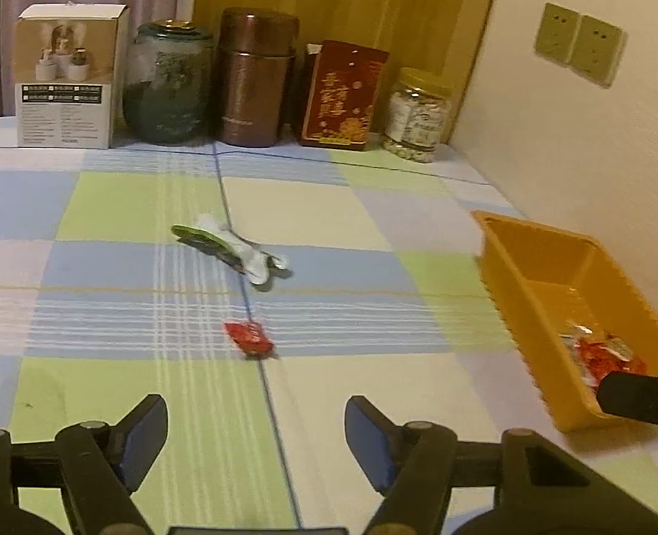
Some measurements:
- The small red snack at (249,336) from the green jar at (166,81), distance (millimetres)?
= 390
- The white box at (66,78) from the orange tray at (509,267), distance (millimetres)?
= 542
- The point at (115,111) from the point at (456,214), distance (millimetres)?
= 479
- The red box at (344,92) from the brown canister at (255,76), distance (millimetres)?
= 134
- The point at (551,344) from the point at (571,26), distance (millimetres)?
= 500
- The point at (304,286) from the point at (492,183), distance (millimetres)?
= 491
- In this picture, how far from the camera is the orange tray at (509,267) (millimetres)?
= 408
- Say the depth of the small red snack at (249,336). I need it in millimetres.
= 333
